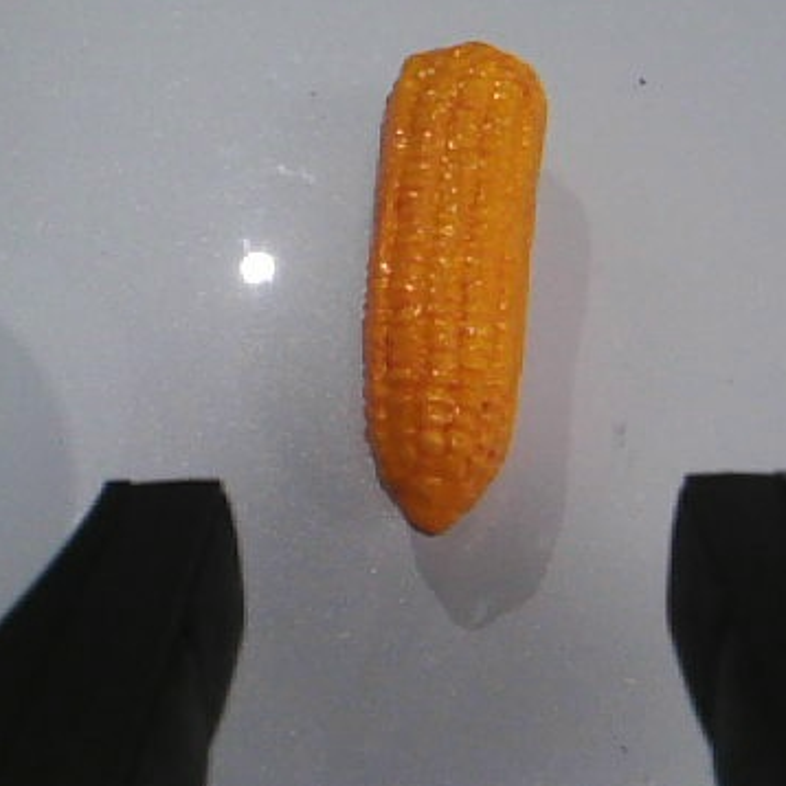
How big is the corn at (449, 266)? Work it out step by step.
Real size ≈ 13.3 cm
Edge pixels: (424, 529), (471, 42)
Size in pixels = sqrt((471 - 424)^2 + (529 - 42)^2) = 489 px
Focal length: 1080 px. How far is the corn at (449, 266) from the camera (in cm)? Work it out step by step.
Depth = focal length * real size / size in pixels = 1080 * 13.3 / 489 = 29.4 cm
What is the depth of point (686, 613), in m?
0.106
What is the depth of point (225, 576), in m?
0.103
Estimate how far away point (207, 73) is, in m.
0.360
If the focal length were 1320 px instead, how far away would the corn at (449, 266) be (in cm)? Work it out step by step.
Depth = focal length * real size / size in pixels = 1320 * 13.3 / 489 = 35.9 cm
